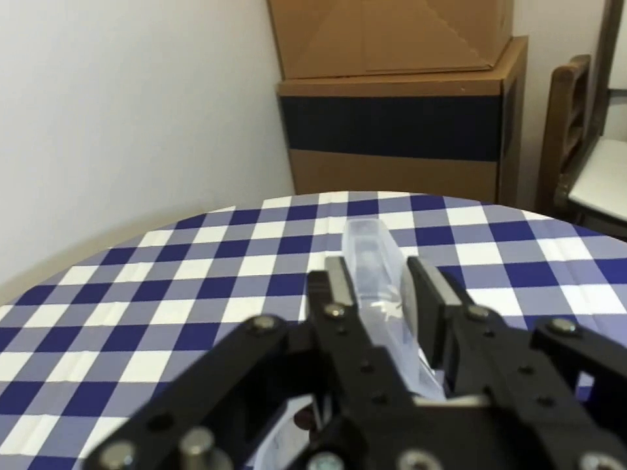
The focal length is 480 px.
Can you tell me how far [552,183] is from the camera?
3.461ft

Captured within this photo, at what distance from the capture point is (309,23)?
122.1 cm

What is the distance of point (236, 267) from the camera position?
2.132ft

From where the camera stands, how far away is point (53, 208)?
74.2 cm

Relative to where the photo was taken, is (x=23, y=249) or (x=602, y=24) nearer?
(x=23, y=249)

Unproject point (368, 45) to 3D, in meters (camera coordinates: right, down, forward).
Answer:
(0.133, -0.466, 1.185)

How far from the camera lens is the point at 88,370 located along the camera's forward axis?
1.726 ft

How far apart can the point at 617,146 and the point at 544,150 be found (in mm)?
348

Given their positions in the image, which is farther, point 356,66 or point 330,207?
point 356,66

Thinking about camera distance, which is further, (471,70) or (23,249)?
(471,70)

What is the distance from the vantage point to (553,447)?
78mm

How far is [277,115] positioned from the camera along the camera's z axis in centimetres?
136.2

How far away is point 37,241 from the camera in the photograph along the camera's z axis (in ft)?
2.373

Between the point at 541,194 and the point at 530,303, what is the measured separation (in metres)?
0.660

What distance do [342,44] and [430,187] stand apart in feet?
1.415

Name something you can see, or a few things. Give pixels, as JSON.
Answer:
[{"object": "whitish handle", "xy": [369, 261]}]

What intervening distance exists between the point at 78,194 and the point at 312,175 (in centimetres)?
79.5

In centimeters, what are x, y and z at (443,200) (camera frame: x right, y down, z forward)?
(18.7, -5.1, 70.5)
